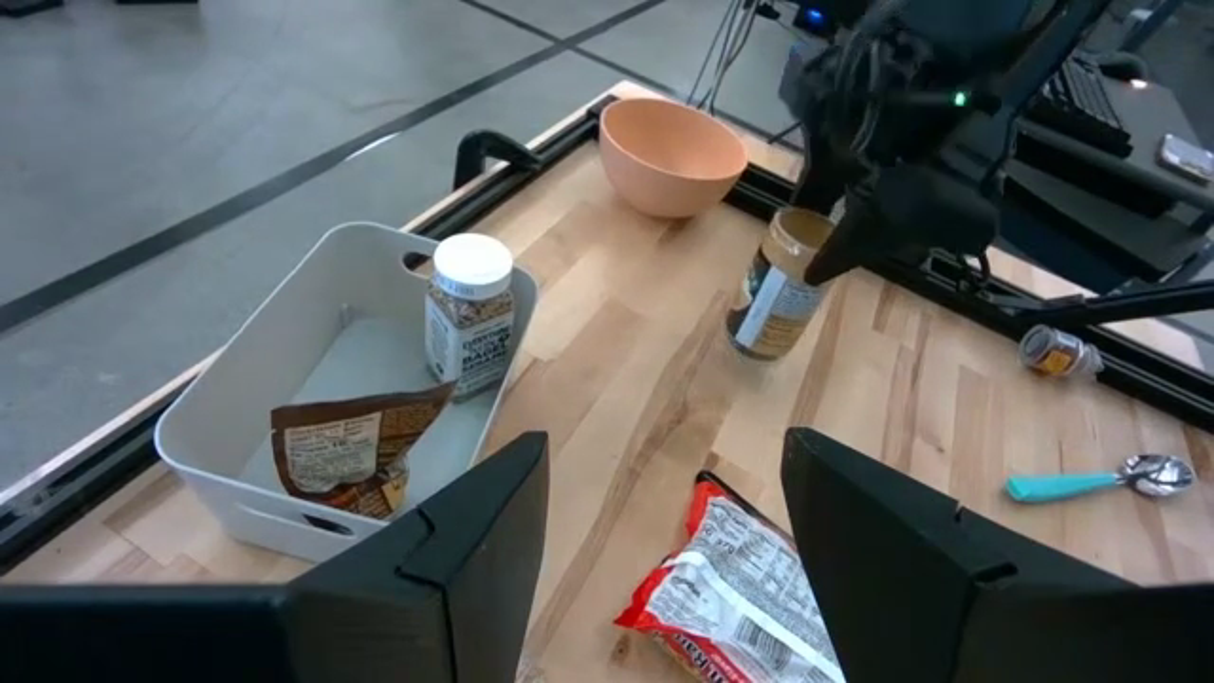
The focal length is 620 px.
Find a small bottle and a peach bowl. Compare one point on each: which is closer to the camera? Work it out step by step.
Small bottle: at (469, 300), depth ~ 35.1 cm
Peach bowl: at (672, 152), depth ~ 65.5 cm
Comparison: 35.1 < 65.5
Closer: small bottle
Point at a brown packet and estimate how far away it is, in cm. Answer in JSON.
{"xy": [344, 443], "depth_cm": 27.8}
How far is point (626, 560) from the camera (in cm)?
37.0
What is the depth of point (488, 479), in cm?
8.4
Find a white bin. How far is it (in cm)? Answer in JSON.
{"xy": [331, 342], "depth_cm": 41.7}
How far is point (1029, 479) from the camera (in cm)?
47.7
